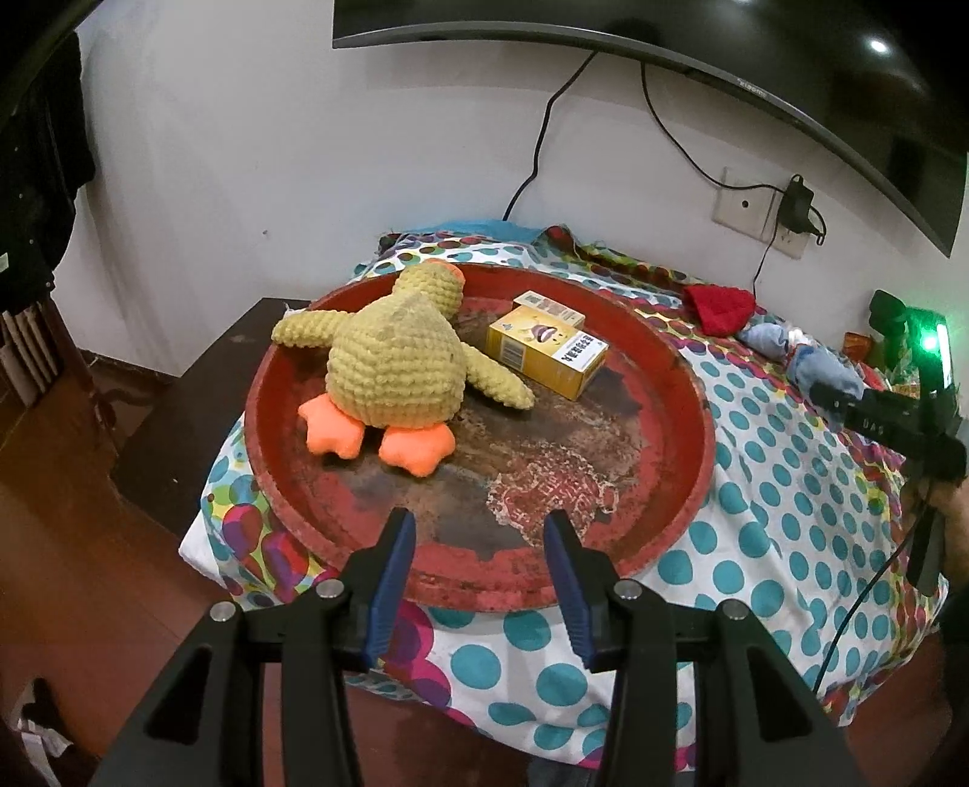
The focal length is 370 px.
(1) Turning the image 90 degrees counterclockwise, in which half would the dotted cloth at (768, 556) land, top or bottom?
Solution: top
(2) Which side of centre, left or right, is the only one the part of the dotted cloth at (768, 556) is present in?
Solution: right
